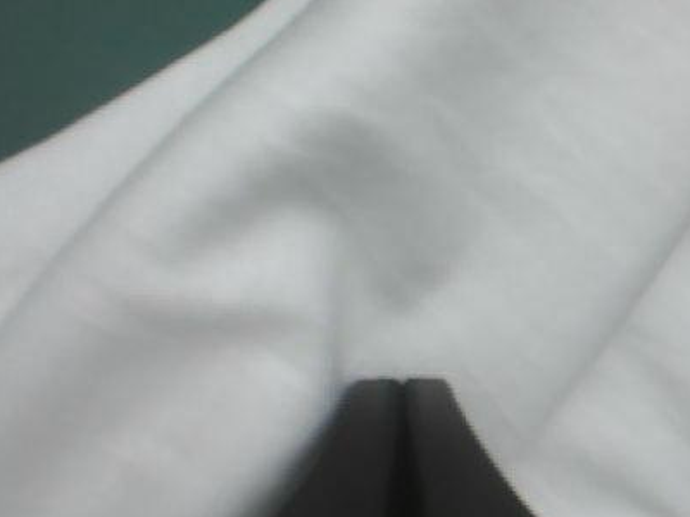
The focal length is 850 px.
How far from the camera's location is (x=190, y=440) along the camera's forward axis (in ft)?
0.36

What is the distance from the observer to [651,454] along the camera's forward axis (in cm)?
13.0

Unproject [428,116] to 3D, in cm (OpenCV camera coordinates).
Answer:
(1.2, -2.0, 11.8)

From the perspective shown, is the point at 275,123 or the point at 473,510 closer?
the point at 473,510

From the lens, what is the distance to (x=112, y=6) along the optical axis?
4.92 inches

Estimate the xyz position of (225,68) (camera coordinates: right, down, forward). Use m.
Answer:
(-0.017, -0.027, 0.119)

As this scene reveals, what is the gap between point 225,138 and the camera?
0.11 metres

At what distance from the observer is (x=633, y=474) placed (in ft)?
0.42

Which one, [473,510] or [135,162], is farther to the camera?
[135,162]

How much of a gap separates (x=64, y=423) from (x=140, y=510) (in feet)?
0.05

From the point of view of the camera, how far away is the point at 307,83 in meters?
0.11

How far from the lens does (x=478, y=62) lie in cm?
12.0

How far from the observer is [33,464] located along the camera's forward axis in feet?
0.36

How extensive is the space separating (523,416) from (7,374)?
6.9 cm

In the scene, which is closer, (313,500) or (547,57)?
(313,500)

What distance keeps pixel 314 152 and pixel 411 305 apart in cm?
2.6

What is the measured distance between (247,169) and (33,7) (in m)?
0.04

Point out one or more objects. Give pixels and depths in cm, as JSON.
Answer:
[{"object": "creased T-shirt", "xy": [544, 192], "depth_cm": 12.4}]
